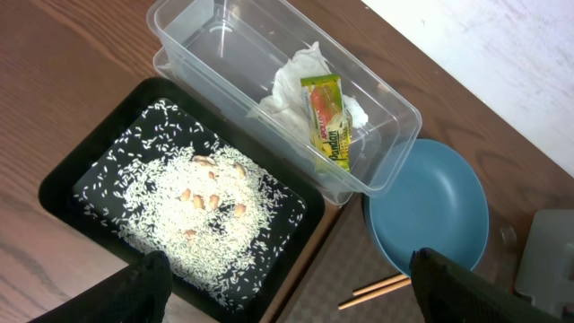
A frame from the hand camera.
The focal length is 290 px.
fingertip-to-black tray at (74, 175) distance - 340 millimetres
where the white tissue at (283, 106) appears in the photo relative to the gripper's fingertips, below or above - above
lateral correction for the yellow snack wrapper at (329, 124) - right
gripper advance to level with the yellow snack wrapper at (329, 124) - 310 millimetres
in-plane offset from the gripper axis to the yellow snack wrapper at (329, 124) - right: 54 millimetres / down: 57 millimetres
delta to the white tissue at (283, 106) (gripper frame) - left: 8 millimetres / down: 36 millimetres / forward: 327 millimetres
